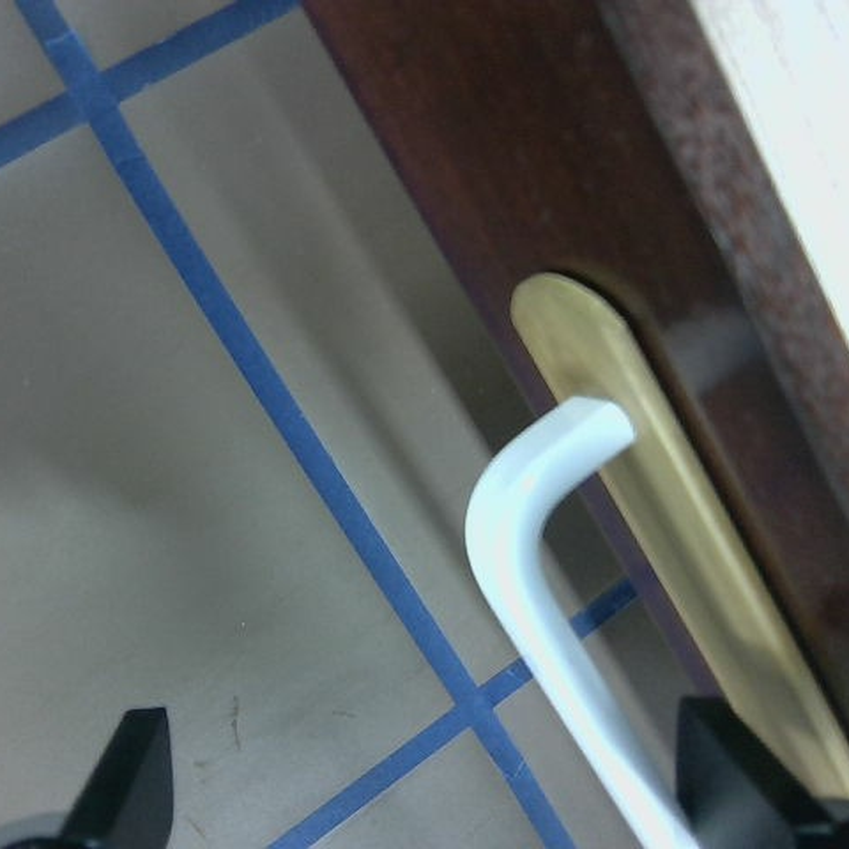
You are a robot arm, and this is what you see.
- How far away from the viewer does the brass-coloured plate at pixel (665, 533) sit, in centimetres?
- 15.7 cm
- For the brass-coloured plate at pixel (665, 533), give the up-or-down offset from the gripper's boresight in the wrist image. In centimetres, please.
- 3.7 cm up
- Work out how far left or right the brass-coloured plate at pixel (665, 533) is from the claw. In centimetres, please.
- 4.8 cm right
